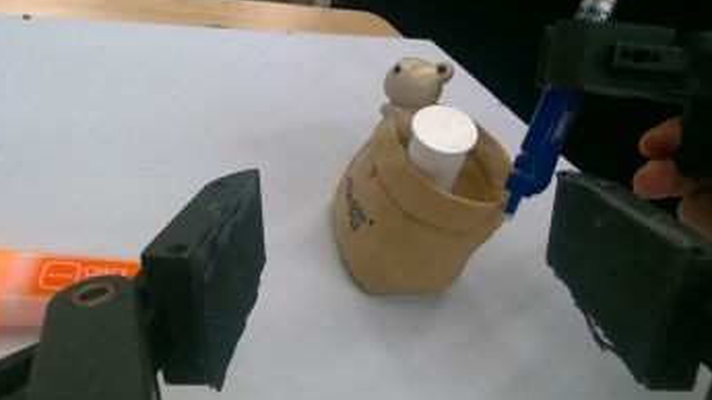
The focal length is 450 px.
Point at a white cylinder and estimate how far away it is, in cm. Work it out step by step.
Location: (440, 143)
Edge pixels: (423, 171), (455, 109)
Span in pixels = sqrt((455 - 423)^2 + (171 - 109)^2) = 70 px
Physical span: about 3.0 cm
Distance = focal length * physical span / span in pixels = 450 * 3.0 / 70 = 19.3 cm
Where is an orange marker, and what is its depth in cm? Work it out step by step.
Location: (7, 283)
Edge pixels: (28, 327), (32, 255)
Span in pixels = sqrt((32 - 28)^2 + (327 - 255)^2) = 72 px
Physical span: about 2.5 cm
Distance = focal length * physical span / span in pixels = 450 * 2.5 / 72 = 15.6 cm
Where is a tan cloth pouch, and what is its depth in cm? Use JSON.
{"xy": [409, 225], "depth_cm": 19.7}
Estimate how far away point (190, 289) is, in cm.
6.7
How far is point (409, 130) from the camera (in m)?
0.208
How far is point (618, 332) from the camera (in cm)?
8.0
